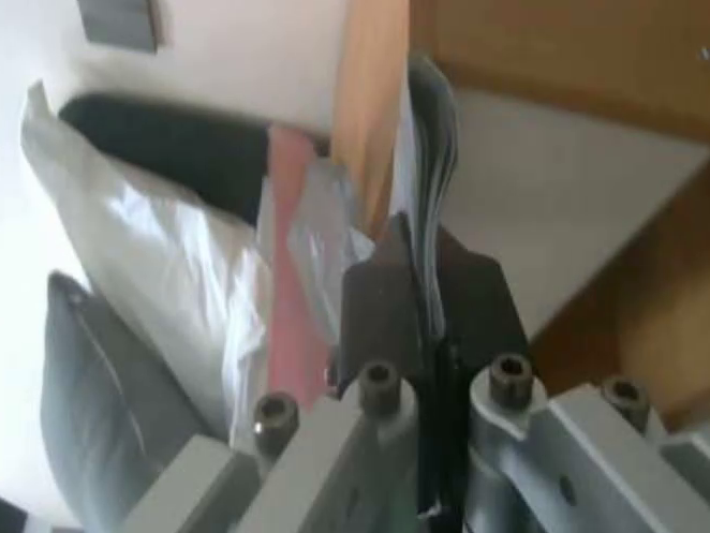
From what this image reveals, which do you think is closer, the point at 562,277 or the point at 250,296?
the point at 562,277

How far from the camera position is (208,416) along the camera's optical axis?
774 millimetres

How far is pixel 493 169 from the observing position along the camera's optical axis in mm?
280

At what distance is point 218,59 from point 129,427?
0.381m

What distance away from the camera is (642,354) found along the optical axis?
24.10 inches

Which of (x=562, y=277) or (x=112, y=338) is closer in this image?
(x=562, y=277)

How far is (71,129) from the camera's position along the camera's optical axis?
719 mm

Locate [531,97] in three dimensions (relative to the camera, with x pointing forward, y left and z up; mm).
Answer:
(238, -82, 59)

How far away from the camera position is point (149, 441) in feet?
2.270

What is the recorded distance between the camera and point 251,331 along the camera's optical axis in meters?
0.654

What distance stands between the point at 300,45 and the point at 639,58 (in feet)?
1.605

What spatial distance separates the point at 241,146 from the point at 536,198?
568mm

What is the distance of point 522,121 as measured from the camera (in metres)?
0.252

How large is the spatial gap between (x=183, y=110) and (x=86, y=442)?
0.366 metres

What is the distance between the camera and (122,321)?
0.750 meters

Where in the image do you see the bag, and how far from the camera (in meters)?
[425, 165], 0.127 meters

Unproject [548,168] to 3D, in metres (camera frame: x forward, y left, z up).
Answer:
(0.278, -0.105, 0.040)

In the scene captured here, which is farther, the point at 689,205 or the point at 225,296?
the point at 225,296
